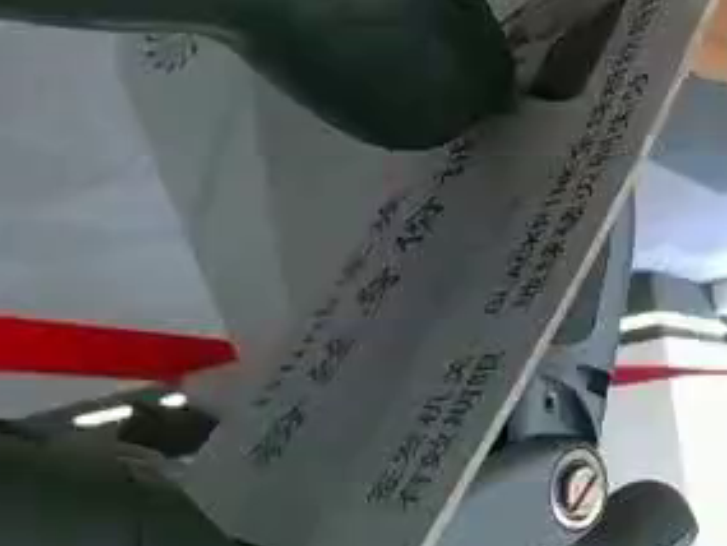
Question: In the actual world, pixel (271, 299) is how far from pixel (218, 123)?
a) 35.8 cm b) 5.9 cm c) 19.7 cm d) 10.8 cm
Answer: c

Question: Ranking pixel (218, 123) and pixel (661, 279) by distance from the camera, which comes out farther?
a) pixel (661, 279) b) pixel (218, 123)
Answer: a

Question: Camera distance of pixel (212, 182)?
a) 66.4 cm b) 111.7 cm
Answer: b

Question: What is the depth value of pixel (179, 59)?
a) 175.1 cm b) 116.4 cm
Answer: b

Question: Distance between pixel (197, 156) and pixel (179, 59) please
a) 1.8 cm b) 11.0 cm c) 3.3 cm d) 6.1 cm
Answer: b

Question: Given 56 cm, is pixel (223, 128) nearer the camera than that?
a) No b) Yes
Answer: a

